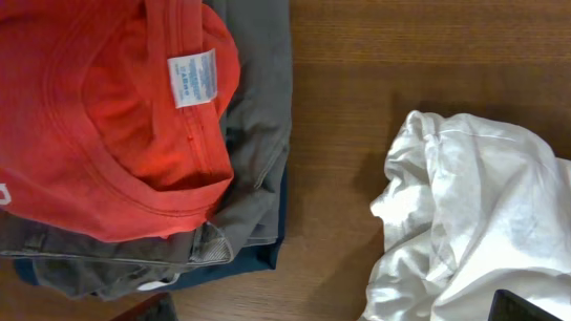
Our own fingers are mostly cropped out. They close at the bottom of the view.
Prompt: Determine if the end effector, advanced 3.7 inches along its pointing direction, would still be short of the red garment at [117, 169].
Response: yep

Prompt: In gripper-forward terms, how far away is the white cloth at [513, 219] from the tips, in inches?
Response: around 6.0 inches

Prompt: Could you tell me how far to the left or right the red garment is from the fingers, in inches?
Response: 6.1 inches to the left

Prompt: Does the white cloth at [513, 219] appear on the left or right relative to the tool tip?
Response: right

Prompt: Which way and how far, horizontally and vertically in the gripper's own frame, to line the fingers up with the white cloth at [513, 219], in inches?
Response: 5.3 inches to the right, 2.4 inches down

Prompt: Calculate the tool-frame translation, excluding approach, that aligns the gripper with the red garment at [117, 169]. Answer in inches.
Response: 6.1 inches to the left, 0.8 inches down

